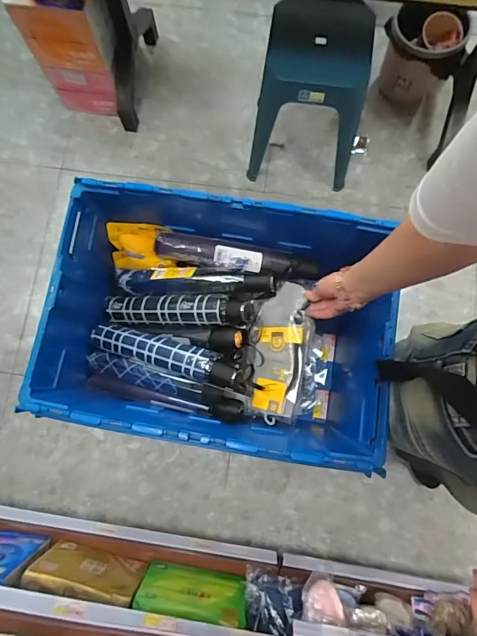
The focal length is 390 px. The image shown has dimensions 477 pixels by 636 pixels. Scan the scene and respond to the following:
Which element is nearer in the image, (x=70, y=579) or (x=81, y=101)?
(x=70, y=579)

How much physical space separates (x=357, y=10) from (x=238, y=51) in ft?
1.876

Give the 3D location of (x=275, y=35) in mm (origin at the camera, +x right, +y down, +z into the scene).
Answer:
(97, -754, 1048)

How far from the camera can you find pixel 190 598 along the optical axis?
94.5 centimetres

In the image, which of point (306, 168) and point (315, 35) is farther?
point (306, 168)

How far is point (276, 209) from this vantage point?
679mm

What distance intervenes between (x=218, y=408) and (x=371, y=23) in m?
1.135

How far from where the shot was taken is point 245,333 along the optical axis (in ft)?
2.461

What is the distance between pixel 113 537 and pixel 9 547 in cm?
26.1

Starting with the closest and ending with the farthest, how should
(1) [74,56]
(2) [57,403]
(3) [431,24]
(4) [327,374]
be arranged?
(2) [57,403] < (4) [327,374] < (1) [74,56] < (3) [431,24]

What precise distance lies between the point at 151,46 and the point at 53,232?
0.804 m

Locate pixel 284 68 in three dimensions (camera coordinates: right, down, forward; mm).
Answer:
(122, -660, 1039)

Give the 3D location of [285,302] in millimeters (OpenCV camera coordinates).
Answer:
(87, -29, 725)

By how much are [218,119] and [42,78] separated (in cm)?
66.7

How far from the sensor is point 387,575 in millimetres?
1118

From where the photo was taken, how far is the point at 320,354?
0.909m

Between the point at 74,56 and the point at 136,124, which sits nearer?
the point at 74,56

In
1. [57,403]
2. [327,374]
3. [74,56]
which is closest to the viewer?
[57,403]

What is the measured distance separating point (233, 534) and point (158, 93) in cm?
159.7

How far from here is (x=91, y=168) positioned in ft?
4.823

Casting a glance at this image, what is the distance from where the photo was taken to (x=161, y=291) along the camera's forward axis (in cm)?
78.7

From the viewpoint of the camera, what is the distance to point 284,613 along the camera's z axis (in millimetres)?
996

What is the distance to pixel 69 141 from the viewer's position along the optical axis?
144.3 cm
